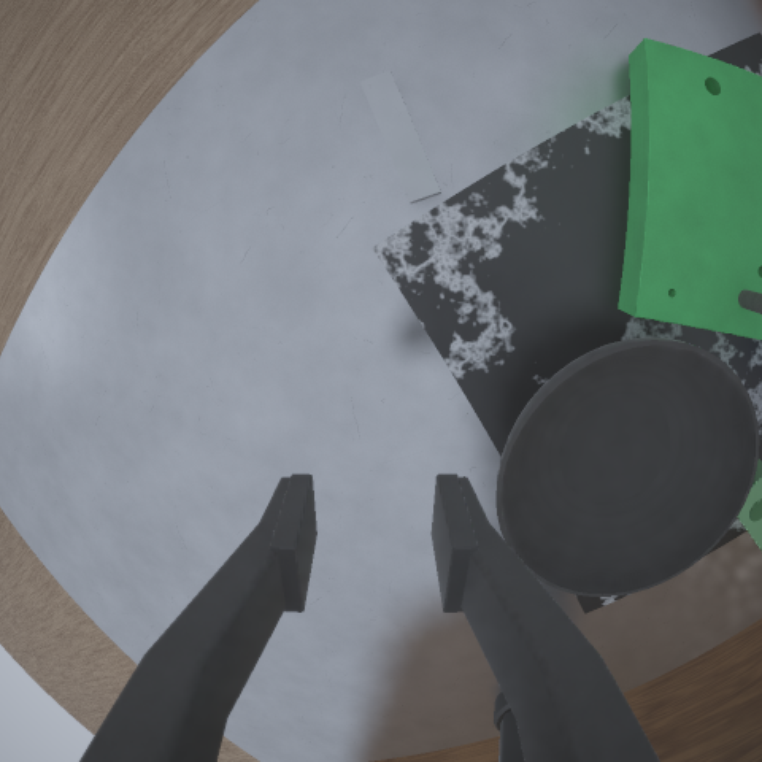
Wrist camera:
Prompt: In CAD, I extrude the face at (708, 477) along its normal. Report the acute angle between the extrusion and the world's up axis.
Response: 43 deg

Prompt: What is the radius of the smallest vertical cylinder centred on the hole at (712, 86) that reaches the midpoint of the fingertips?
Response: 23.7 cm

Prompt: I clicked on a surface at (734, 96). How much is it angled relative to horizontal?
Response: 0 deg

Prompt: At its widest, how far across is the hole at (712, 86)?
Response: 1.0 cm

